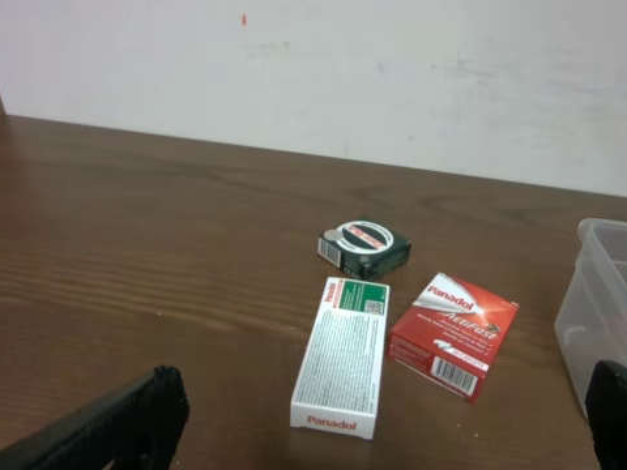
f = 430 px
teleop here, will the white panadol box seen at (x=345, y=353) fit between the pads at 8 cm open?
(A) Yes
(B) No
A
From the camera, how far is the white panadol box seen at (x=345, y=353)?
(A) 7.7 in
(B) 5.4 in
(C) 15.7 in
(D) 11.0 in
D
